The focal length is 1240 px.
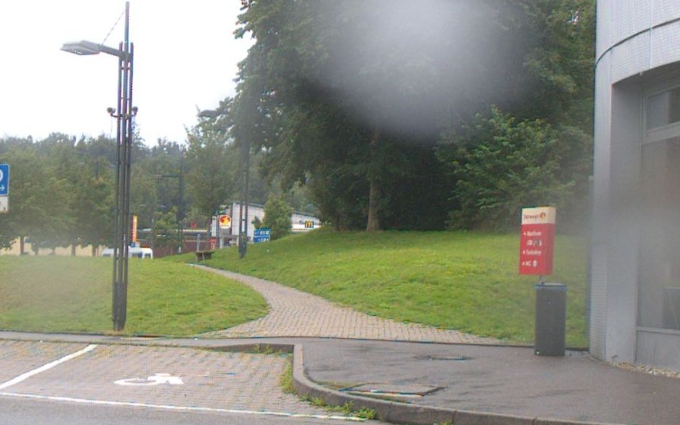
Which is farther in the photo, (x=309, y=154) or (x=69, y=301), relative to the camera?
(x=309, y=154)

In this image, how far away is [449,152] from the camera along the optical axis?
4345 centimetres

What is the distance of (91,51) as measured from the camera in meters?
21.9

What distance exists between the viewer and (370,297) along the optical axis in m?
27.4

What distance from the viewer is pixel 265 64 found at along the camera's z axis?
4424 cm

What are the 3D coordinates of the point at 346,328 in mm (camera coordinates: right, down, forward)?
(117, 1954, 21954)

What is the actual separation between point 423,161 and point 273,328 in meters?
28.9

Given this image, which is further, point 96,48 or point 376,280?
point 376,280

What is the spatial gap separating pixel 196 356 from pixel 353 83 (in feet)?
93.7

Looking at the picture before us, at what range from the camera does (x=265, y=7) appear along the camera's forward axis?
4416 cm

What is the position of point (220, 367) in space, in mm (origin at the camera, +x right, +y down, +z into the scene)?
(-1637, 2036, 16978)

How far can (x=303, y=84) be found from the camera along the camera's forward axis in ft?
148

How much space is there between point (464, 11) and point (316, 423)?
31.2 meters

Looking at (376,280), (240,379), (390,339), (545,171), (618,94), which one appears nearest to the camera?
(240,379)

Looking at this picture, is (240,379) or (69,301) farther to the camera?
(69,301)

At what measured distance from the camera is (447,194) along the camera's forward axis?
160ft

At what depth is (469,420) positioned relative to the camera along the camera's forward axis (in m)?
11.2

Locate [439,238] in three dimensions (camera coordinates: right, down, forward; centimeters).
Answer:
(326, 82, 4151)

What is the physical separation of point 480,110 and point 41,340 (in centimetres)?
2624

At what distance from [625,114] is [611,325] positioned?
9.01ft

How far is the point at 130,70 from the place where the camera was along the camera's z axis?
75.6 ft

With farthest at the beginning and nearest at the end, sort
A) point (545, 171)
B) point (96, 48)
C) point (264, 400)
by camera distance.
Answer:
point (545, 171), point (96, 48), point (264, 400)

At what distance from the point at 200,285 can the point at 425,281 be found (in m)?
5.46
